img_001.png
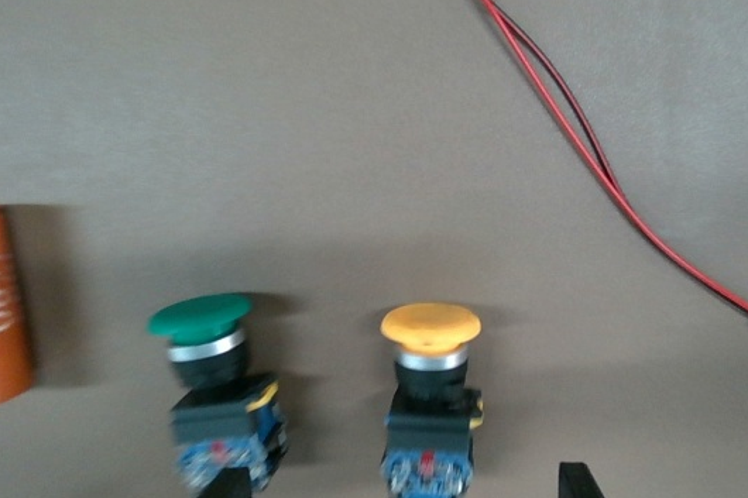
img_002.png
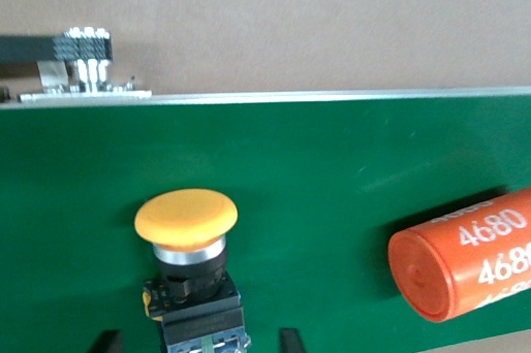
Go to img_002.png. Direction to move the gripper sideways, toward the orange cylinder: right.
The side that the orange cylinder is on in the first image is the left.
